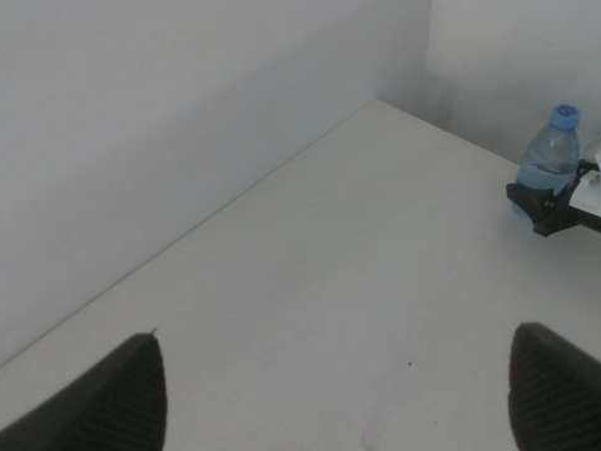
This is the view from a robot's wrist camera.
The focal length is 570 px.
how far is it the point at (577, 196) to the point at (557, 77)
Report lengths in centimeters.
About 30.4 cm.
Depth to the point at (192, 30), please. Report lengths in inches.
About 24.2 in.
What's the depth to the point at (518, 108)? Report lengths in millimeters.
About 940 mm.
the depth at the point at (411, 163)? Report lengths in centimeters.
About 83.8 cm.
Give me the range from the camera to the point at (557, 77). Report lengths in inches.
About 33.7 in.
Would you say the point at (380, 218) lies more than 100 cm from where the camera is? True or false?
False.
